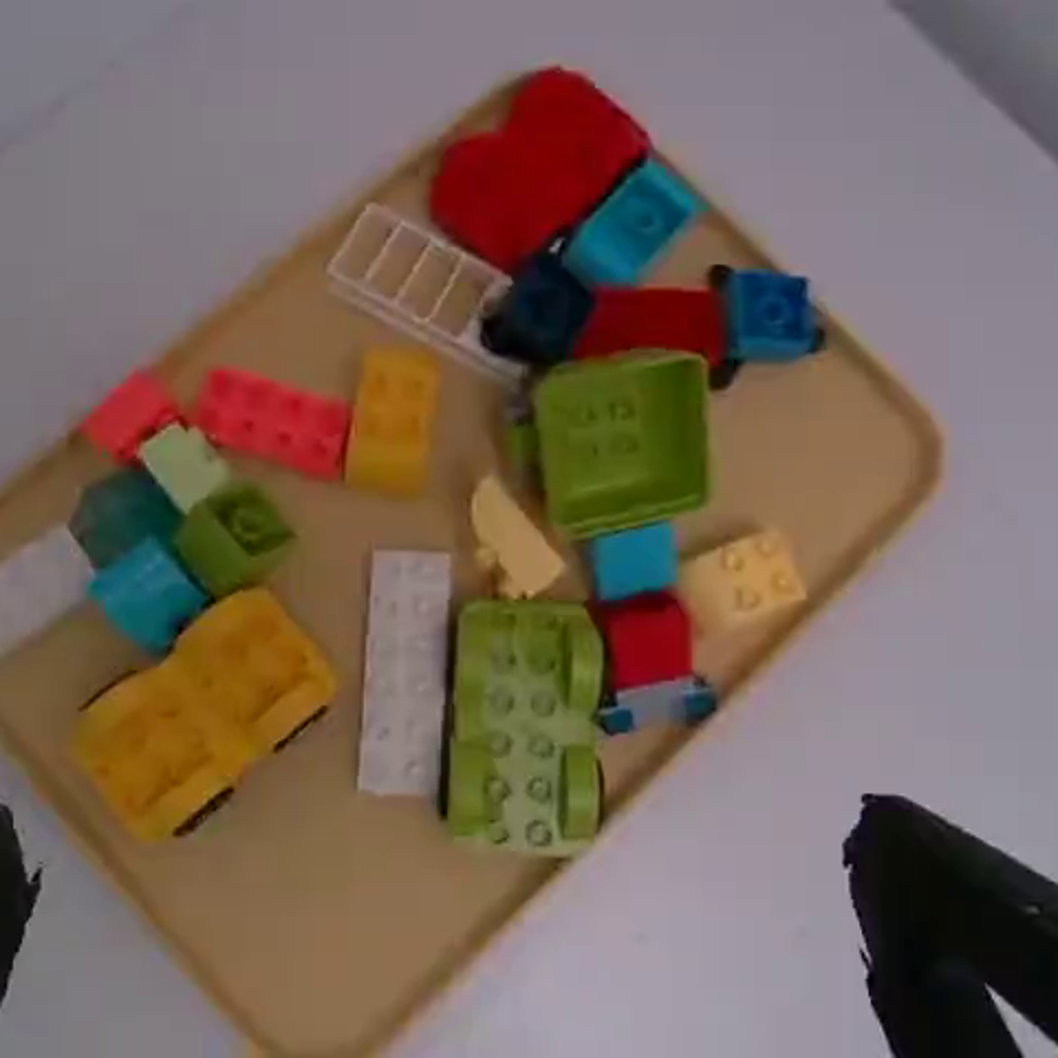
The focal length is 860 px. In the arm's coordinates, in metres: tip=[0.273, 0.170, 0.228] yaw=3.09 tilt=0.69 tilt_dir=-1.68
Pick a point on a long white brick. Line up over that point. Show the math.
Long white brick: at (408, 673)
Going straight down, the gripper lands at: (414, 773)
Offset right in the picture ≈ -0.002 m
Offset up in the picture ≈ 0.038 m
Picture right, in the arm's axes = (cos(yaw), sin(yaw)) = (cos(3.09), sin(3.09)) = (-0.999, 0.052)
Picture up, in the arm's axes = (-sin(yaw), cos(yaw)) = (-0.052, -0.999)
Move = offset right × picture right + offset up × picture up = -0.002 × (-0.999, 0.052) + 0.038 × (-0.052, -0.999) = (0.000, -0.038) m
Target = tip + move = (0.273, 0.170) + (0.000, -0.038) = (0.273, 0.132) m
Length of the move = √(0.000² + (-0.038)²) = 0.038 m
Lined up to begin with (within 0.02 m)? 0.038 ≥ 0.02, so no
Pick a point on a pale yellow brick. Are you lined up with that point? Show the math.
Pale yellow brick: at (743, 578)
Going straight down, the gripper lands at: (414, 773)
Offset right in the picture ≈ 0.133 m
Offset up in the picture ≈ 0.074 m
Picture right, in the arm's axes = (cos(yaw), sin(yaw)) = (cos(3.09), sin(3.09)) = (-0.999, 0.052)
Picture up, in the arm's axes = (-sin(yaw), cos(yaw)) = (-0.052, -0.999)
Move = offset right × picture right + offset up × picture up = 0.133 × (-0.999, 0.052) + 0.074 × (-0.052, -0.999) = (-0.137, -0.067) m
Target = tip + move = (0.273, 0.170) + (-0.137, -0.067) = (0.136, 0.103) m
Length of the move = √((-0.137)² + (-0.067)²) = 0.153 m
Lined up (within 0.02 m)? 0.153 ≥ 0.02, so no
